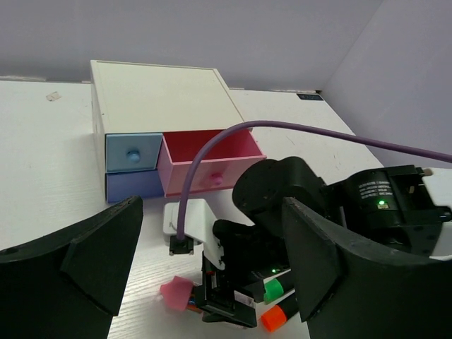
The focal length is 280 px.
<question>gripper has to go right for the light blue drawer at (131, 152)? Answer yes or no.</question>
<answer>No</answer>
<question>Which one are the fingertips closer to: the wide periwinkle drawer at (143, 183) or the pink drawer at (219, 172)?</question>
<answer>pink drawer</answer>
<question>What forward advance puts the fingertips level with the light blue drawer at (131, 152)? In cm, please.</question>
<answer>18.7</answer>
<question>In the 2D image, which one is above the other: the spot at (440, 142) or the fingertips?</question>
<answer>The spot at (440, 142)</answer>
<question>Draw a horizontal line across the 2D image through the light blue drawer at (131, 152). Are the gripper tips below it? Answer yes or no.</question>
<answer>Yes</answer>
